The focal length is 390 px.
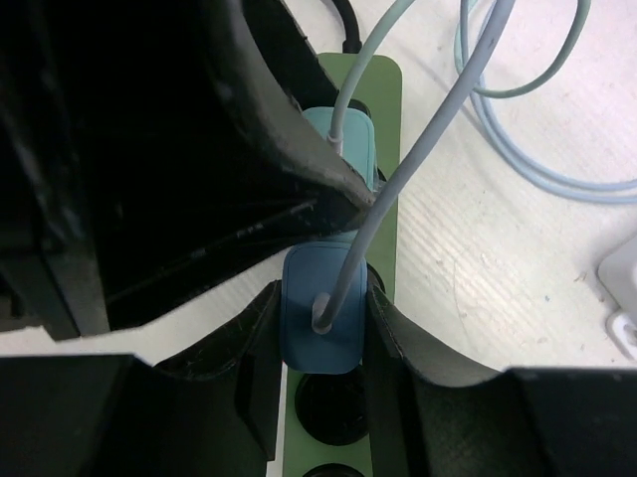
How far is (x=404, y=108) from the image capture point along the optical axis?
201 millimetres

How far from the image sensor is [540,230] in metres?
0.197

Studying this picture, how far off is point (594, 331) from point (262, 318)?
17.9cm

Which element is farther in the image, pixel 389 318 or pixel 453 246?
pixel 453 246

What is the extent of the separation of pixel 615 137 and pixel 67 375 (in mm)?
243

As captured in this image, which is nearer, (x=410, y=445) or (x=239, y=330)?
(x=410, y=445)

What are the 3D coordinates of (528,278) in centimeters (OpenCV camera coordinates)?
(10.2, 1.7, 19.7)

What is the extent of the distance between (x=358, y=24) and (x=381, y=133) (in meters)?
0.070

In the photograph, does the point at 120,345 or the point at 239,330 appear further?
the point at 120,345

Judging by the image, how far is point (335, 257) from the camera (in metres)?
0.127

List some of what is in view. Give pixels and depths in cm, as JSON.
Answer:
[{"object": "darker blue plug", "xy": [320, 318], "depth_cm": 12.1}]

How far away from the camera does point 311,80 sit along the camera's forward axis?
12.6 cm

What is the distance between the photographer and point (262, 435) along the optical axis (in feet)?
0.325

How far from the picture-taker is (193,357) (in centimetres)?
7.8

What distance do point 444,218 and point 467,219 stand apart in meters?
0.012

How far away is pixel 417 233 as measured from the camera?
0.200 meters

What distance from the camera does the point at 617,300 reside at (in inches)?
7.45

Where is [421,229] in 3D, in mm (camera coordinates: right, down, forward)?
(48, -8, 200)
